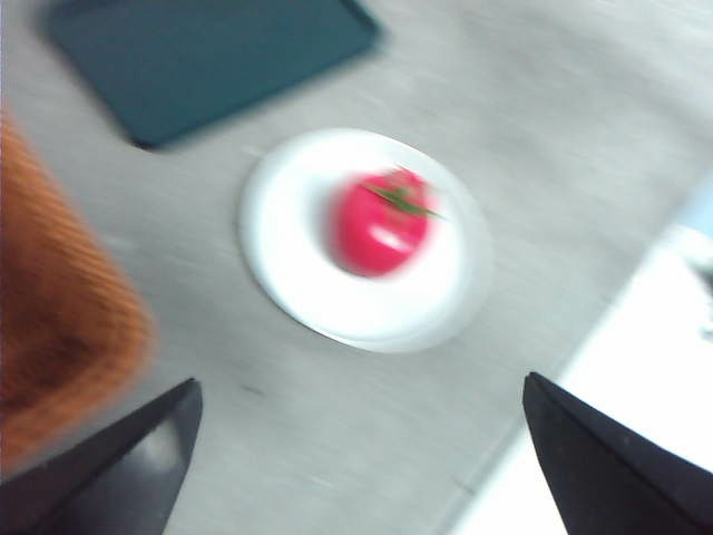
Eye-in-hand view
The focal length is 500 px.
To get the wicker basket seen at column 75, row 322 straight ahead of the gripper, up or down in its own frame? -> down
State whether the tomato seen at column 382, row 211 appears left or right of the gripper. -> right
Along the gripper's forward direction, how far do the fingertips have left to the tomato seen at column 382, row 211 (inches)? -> about 9.2 in
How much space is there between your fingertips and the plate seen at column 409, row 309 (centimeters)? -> about 26.4 cm
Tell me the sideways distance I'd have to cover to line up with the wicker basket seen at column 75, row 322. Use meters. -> left 0.164 m
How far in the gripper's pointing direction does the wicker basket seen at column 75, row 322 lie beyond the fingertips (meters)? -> about 0.153 m
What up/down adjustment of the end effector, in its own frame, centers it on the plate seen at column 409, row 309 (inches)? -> down 3.7 in
